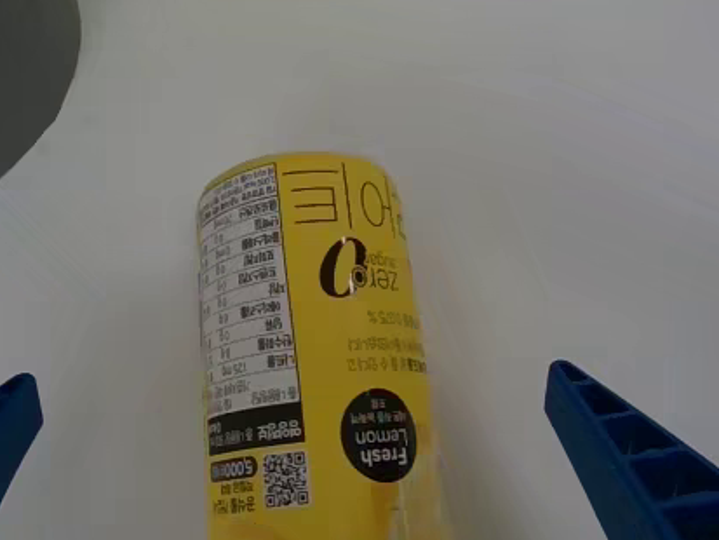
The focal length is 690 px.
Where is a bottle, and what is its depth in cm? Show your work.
Location: (328, 434)
Opposite edges: (206, 458), (435, 448)
Size in pixels = sqrt((435 - 206)^2 + (458 - 448)^2) = 229 px
Physical size ≈ 5.9 cm
Distance = focal length * physical size / size in pixels = 690 * 5.9 / 229 = 17.8 cm
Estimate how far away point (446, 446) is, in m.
0.203
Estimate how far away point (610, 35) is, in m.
0.247
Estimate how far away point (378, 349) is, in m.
0.174
